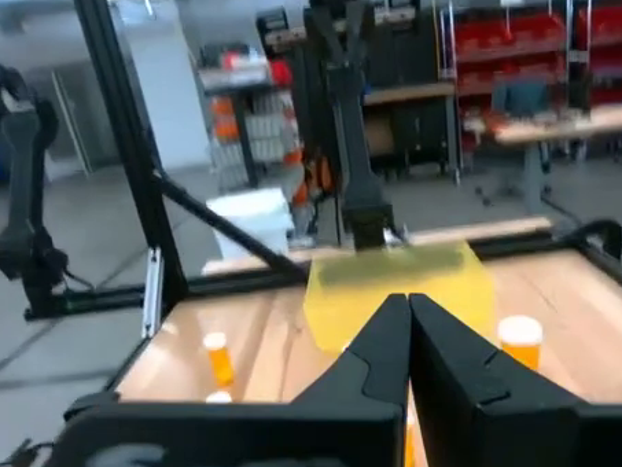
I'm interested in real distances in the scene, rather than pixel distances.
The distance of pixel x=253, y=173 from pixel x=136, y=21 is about 2.60 metres.
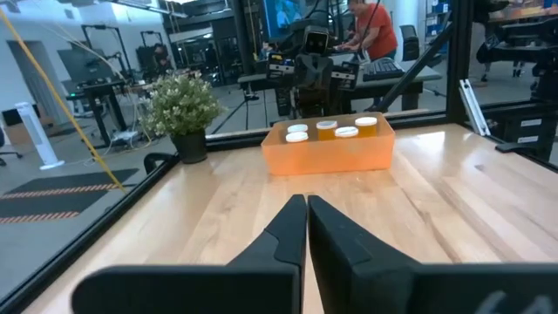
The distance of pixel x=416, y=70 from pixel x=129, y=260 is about 0.70 metres.
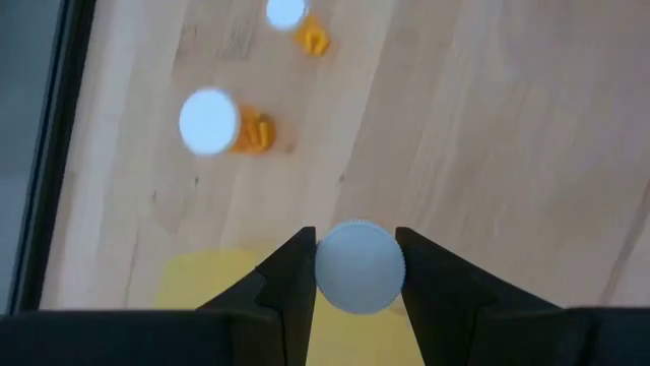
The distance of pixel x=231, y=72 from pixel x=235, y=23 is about 0.04 metres.
